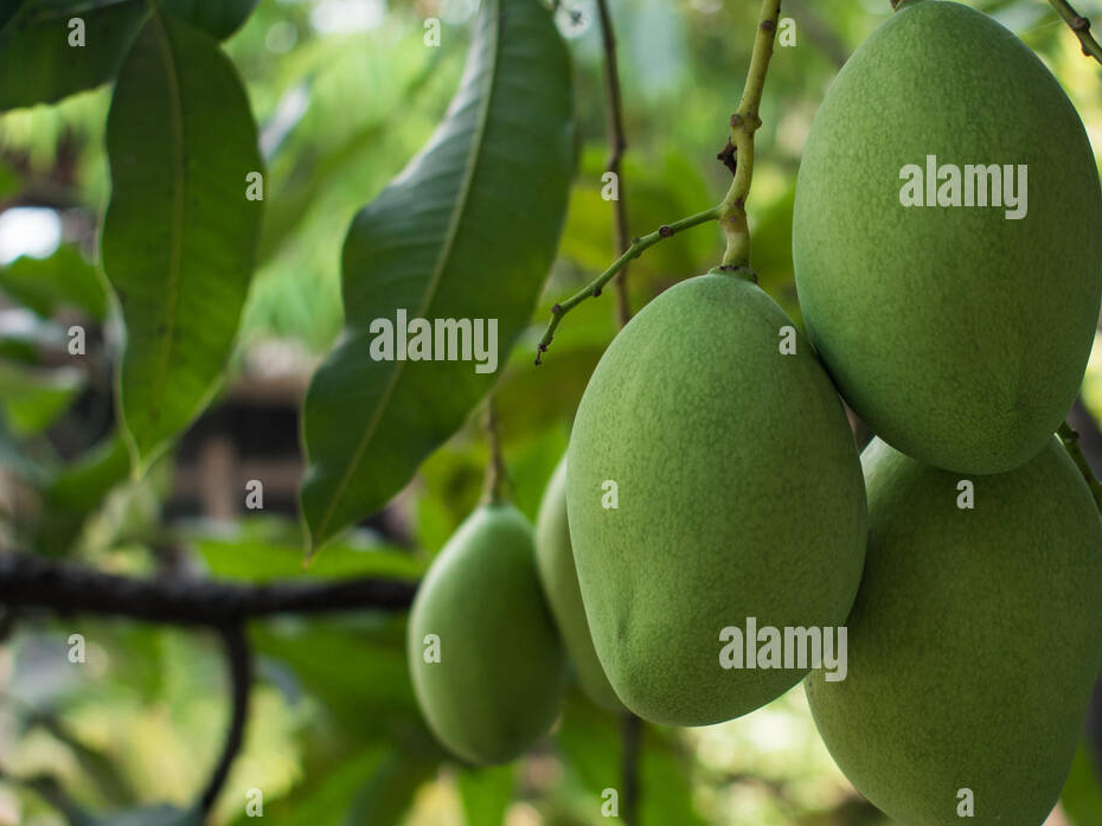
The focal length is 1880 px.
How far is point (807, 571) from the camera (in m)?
0.396
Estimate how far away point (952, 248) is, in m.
0.395
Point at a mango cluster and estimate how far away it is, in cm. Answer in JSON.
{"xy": [779, 480], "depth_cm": 39.4}
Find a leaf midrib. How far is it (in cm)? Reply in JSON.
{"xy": [447, 249], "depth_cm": 56.1}
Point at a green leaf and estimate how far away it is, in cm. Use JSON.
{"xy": [443, 264], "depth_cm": 55.8}
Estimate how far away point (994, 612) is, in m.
0.419
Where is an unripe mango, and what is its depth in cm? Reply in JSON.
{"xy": [963, 258], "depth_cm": 39.6}
